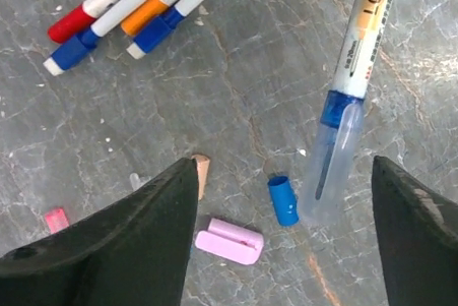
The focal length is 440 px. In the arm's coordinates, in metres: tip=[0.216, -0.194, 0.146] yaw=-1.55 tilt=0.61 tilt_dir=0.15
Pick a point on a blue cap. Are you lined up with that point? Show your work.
Blue cap: pixel (283, 198)
Where the gripper would land, going straight down: (305, 82)
Gap right in the picture: about -0.014 m
Gap up in the picture: about -0.076 m
Picture right, in the arm's axes = (cos(yaw), sin(yaw)) = (cos(-1.55), sin(-1.55)) = (0.021, -1.000)
Picture up, in the arm's axes = (-sin(yaw), cos(yaw)) = (1.000, 0.021)
Move = gap right * picture right + gap up * picture up = -0.014 * (0.021, -1.000) + (-0.076) * (1.000, 0.021) = (-0.076, 0.012) m
Goal = tip + move = (0.216, -0.194) + (-0.076, 0.012) = (0.140, -0.182) m
Distance to move = sqrt((-0.076)^2 + 0.012^2) = 0.077 m
Lined up (within 0.02 m)? 0.077 >= 0.02, so no
